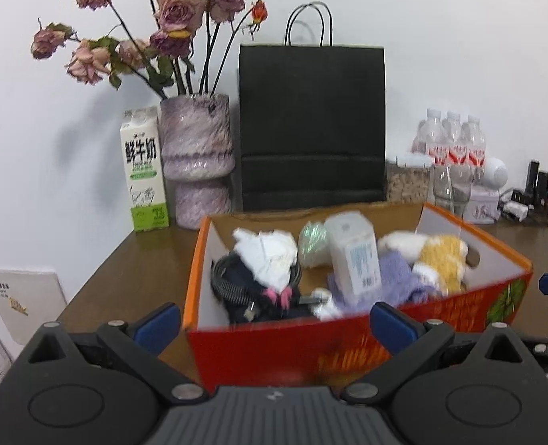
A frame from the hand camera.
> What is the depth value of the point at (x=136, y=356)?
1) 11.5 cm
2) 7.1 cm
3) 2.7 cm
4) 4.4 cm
2
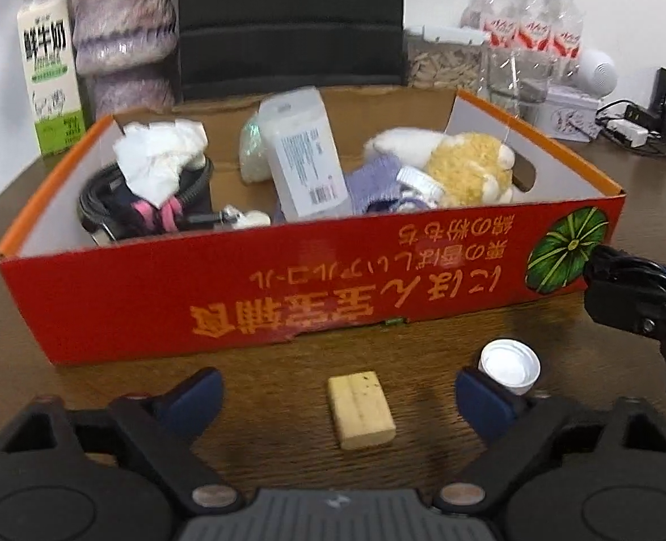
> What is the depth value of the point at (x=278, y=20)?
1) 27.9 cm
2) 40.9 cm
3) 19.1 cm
2
